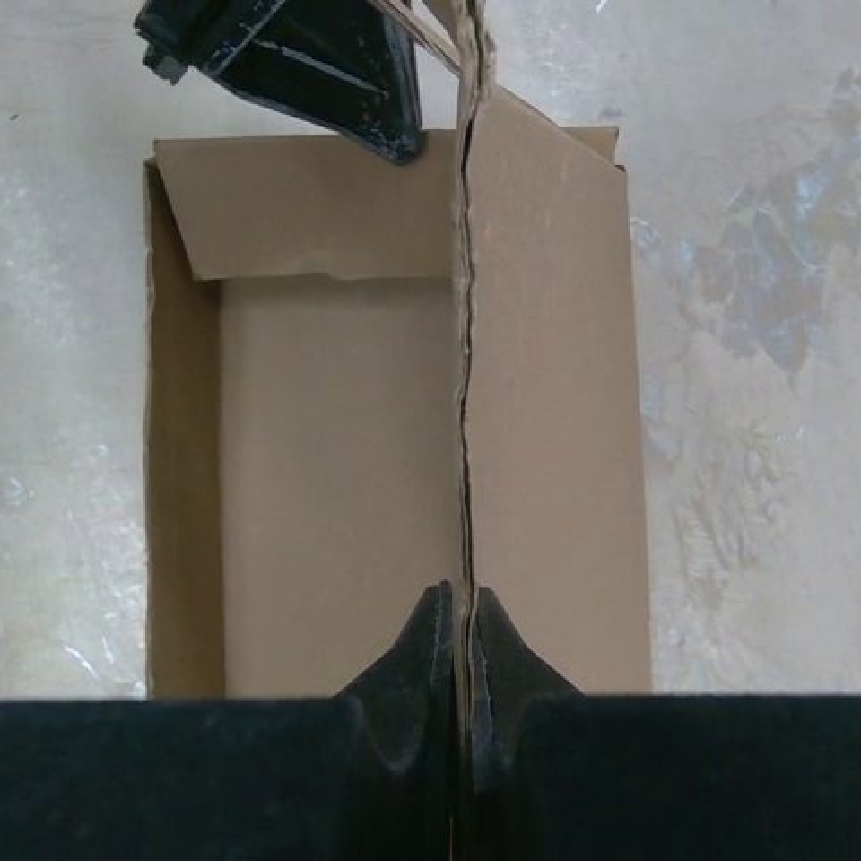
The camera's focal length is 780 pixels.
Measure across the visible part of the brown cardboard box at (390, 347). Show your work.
True span ≈ 19.3 cm
Edges: (151, 352), (633, 343)
Span in pixels = √((633 - 151)² + (352 - 343)²) = 482 px
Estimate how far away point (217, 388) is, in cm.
35.6
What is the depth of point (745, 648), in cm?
40.0
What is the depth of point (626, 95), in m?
0.381
